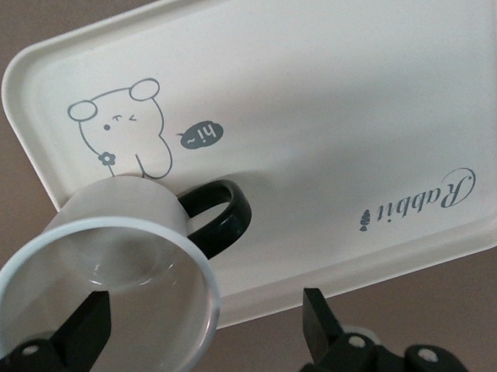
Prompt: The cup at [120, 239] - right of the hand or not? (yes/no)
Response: no

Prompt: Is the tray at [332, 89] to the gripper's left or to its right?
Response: The answer is right.

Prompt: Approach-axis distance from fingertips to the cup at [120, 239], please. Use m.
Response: About 0.056 m.

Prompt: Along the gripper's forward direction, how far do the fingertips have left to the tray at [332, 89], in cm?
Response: Looks like 5.0 cm.

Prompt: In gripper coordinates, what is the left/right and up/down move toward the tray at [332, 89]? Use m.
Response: Move 0.075 m to the right and 0.111 m up.

